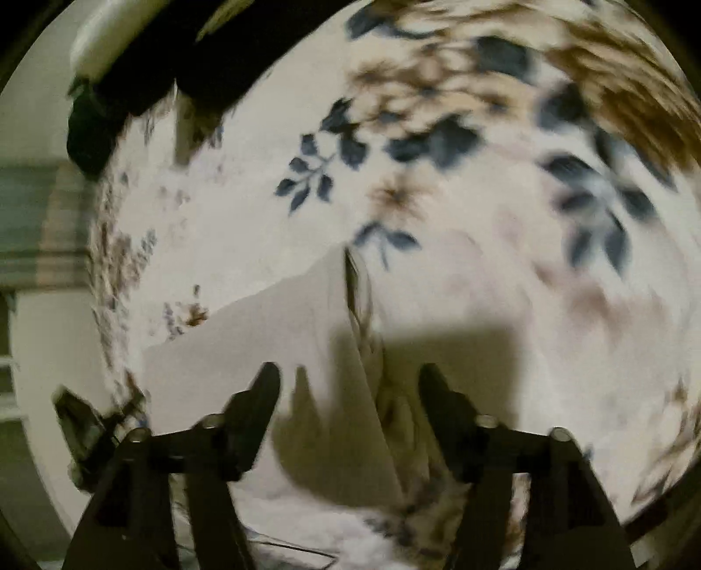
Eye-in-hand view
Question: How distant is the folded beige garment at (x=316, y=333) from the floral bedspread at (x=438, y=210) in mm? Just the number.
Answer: 112

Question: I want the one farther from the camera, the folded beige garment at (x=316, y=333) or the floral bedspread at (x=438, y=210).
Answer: folded beige garment

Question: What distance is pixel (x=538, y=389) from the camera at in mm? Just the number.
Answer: 114

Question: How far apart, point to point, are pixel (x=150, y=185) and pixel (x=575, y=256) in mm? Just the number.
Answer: 578

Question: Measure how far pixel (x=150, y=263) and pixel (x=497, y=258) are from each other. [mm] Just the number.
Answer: 453

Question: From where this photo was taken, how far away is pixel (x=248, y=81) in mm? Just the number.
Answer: 211

